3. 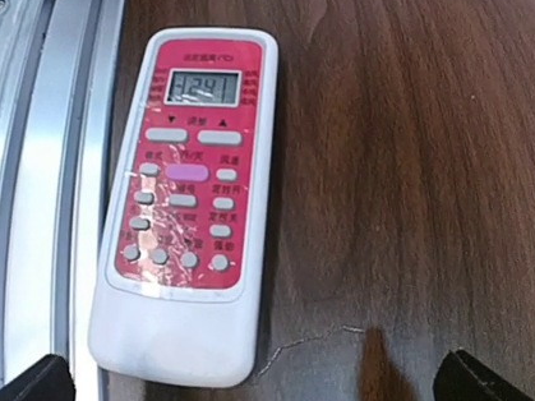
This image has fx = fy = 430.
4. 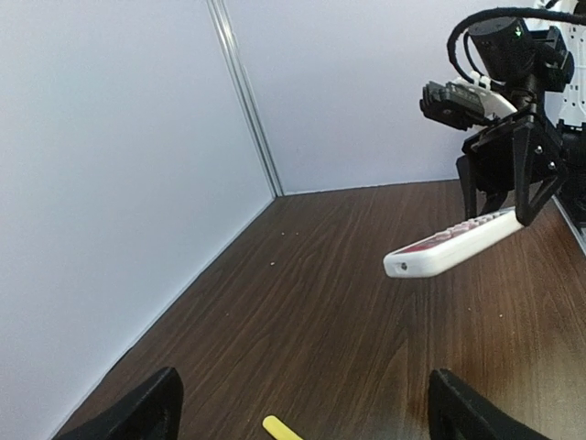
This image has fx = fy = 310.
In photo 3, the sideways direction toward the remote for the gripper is left.
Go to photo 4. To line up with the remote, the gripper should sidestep right.
